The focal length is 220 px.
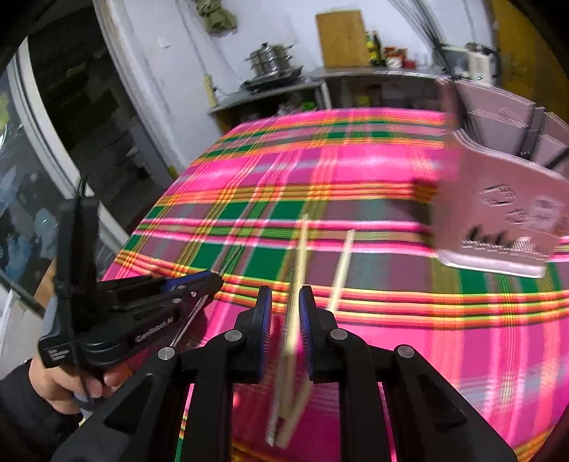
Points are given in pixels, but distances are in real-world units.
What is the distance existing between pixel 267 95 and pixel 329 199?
1.089 m

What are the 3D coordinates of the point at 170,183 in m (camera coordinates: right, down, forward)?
(-1.053, -0.520, 1.815)

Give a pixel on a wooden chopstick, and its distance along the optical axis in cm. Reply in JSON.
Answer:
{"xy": [302, 248], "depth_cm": 21.5}

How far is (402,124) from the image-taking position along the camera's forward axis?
34.7 cm

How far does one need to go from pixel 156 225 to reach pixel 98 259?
4.536ft

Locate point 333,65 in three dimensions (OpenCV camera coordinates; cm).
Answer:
(33.7, -116.8, 110.6)

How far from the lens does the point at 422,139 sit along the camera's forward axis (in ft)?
0.959

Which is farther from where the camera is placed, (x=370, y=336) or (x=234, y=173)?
(x=234, y=173)

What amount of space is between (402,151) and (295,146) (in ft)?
0.613

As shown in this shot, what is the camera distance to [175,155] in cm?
116.7

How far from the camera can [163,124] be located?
1.003 m

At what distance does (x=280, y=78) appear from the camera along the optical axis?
969mm

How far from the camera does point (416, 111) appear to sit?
394 mm

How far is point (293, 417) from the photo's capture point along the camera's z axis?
11.6 cm

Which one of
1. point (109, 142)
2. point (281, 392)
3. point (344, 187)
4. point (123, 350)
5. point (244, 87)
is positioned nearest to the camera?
point (123, 350)

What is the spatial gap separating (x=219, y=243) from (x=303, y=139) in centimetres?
26.0

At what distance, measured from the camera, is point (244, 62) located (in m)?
1.249

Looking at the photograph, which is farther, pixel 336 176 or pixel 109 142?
pixel 109 142
